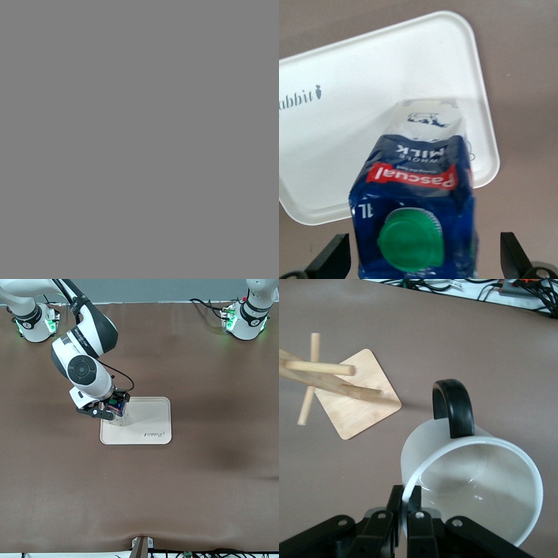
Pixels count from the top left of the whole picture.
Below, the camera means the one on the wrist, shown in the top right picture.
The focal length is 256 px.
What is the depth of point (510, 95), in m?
0.312
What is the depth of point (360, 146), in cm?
32.7
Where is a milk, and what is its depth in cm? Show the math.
Position in the image: (414, 196)
Edge pixels: (350, 208), (474, 197)
Size in the image = √((474 - 350)² + (208 - 197)²) = 124 px
Actual size ≈ 6.9 cm
Depth = focal length × actual size / size in the image = 256 × 6.9 / 124 = 14.2 cm
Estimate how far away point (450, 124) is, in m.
0.227
